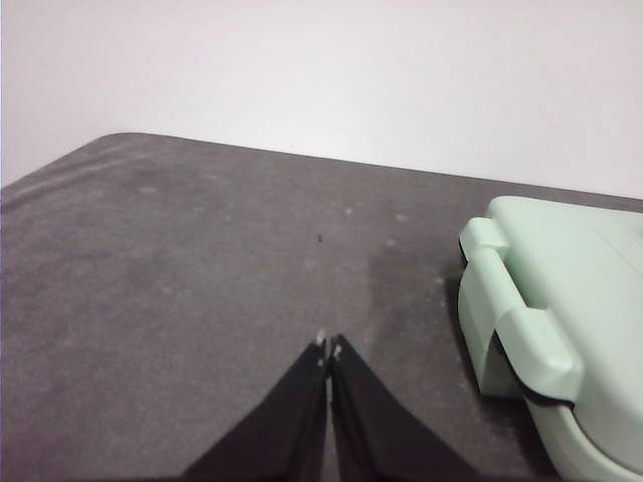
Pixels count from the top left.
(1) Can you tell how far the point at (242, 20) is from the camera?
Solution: around 0.638 meters
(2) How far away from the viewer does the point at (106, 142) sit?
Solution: around 0.668 meters
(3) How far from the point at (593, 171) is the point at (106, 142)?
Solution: around 0.735 meters
